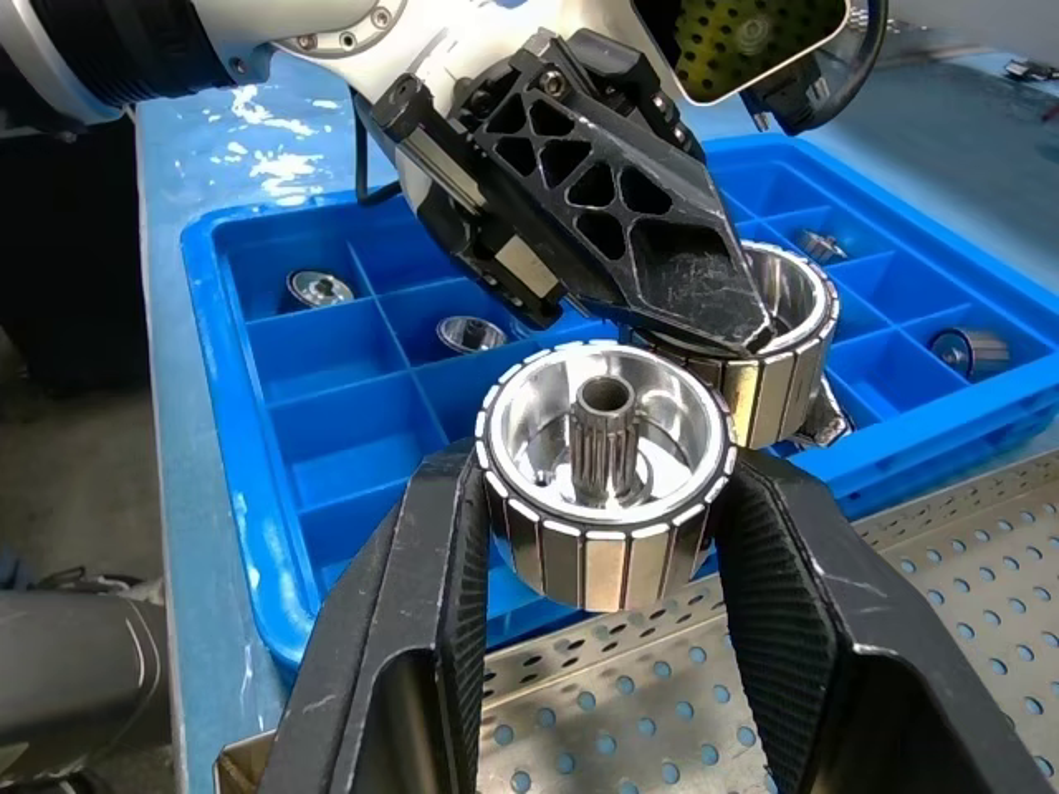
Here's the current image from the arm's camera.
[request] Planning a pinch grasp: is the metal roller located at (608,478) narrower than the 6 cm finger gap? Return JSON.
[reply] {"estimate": true}
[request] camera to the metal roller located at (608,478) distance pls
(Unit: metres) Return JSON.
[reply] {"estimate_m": 0.090}
